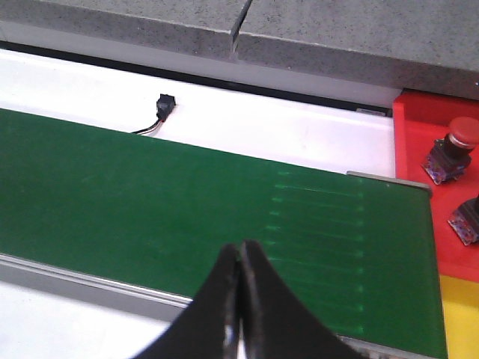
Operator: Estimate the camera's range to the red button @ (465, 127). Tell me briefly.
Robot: Looks like 383 mm.
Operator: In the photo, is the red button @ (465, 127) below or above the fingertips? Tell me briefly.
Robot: In the photo, the red button @ (465, 127) is above the fingertips.
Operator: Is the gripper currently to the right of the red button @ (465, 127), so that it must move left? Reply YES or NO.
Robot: NO.
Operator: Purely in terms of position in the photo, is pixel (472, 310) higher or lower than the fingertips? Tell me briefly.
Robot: Pixel (472, 310) is lower in the photo.
